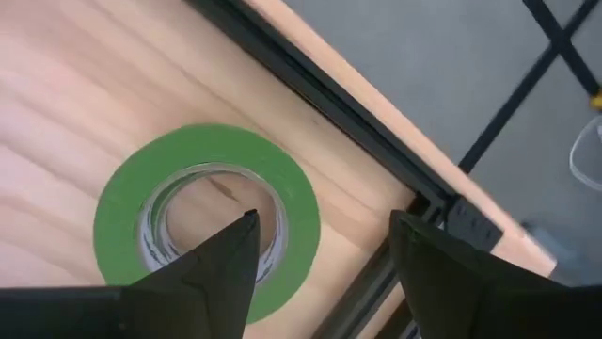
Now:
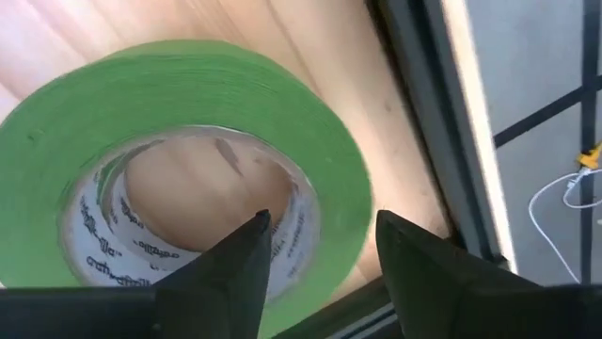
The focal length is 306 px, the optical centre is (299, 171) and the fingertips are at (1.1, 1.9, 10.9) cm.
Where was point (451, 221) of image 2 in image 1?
[408, 187]
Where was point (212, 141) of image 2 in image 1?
[211, 185]
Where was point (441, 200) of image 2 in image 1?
[393, 173]
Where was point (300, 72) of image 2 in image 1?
[250, 125]
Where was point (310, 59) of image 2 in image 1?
[254, 116]
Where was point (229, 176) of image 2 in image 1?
[232, 206]
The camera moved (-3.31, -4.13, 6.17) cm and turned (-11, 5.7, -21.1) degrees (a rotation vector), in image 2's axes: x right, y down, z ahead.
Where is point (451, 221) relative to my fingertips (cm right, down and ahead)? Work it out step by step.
Same point in image 1: (408, 187)
Lens distortion: small
With the camera's turn undone = (408, 187) rotated by (11, -5.7, 21.1) degrees = (373, 161)
Disparity in x = 373 - 451 = -78 px
Pixels from centre = 373 - 299 = 74 px
Depth = (focal length * move right - pixels from centre * move ahead) / disparity = (306 * (-3.31) - 74 * 6.17) / (-78) = (-1012.86 - 456.58) / (-78) = -1469.44 / (-78) = 18.8 cm
Right of the camera = (x - centre x) * depth / focal length = (451 - 299) * 18.8 / 306 = 9.3 cm
Down from the camera = (y - centre y) * depth / focal length = (221 - 171) * 18.8 / 306 = 3.1 cm
From the fingertips = (right, down, depth) - fingertips = (9.3, 3.1, 18.8) - (1.1, 1.9, 10.9) = (8.2, 1.2, 7.9) cm
Between the fingers? no
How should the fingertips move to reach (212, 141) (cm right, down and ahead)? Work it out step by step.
Same point in image 1: (211, 185)
Lens distortion: small
With the camera's turn undone = (211, 185) rotated by (11, -5.7, 21.1) degrees = (187, 86)
Disparity in y = 86 - 141 = -55 px
Pixels from centre = 86 - 171 = -85 px
Depth = (focal length * move down - pixels from centre * move ahead) / disparity = (306 * (-4.13) - (-85) * 6.17) / (-55) = (-1263.78 - (-524.45)) / (-55) = -739.33 / (-55) = 13.4 cm
Right of the camera = (x - centre x) * depth / focal length = (212 - 299) * 13.4 / 306 = -3.8 cm
Down from the camera = (y - centre y) * depth / focal length = (141 - 171) * 13.4 / 306 = -1.3 cm
From the fingertips = (right, down, depth) - fingertips = (-3.8, -1.3, 13.4) - (1.1, 1.9, 10.9) = (-4.9, -3.2, 2.5) cm
Between the fingers? no
